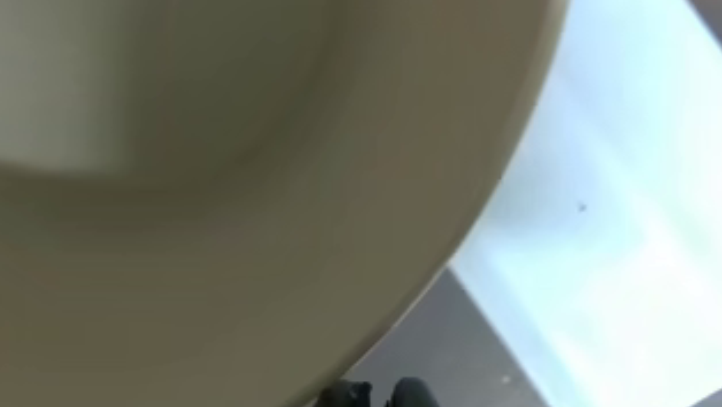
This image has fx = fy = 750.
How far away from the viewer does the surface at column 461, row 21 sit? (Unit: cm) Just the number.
10.6

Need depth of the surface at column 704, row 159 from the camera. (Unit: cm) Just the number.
15.3

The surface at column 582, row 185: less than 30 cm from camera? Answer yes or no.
yes

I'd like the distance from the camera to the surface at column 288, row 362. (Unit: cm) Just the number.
9.4

